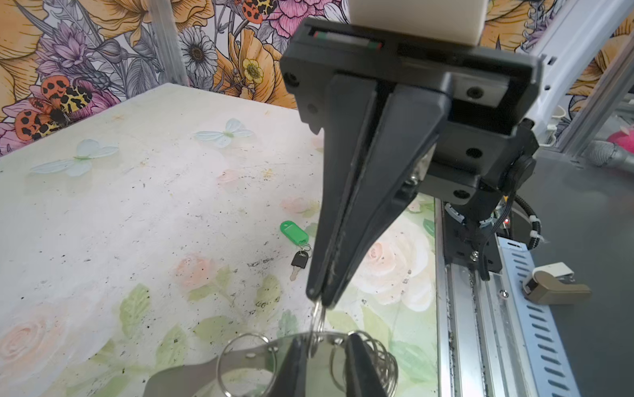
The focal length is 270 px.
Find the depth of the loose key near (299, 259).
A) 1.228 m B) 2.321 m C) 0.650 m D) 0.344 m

D

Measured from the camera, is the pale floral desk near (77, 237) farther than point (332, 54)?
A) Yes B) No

A

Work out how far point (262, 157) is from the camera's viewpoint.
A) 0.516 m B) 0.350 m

A

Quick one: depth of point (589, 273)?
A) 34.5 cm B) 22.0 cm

A

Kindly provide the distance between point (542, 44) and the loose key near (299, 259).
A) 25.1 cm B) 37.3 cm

B

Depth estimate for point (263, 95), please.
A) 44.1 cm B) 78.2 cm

B

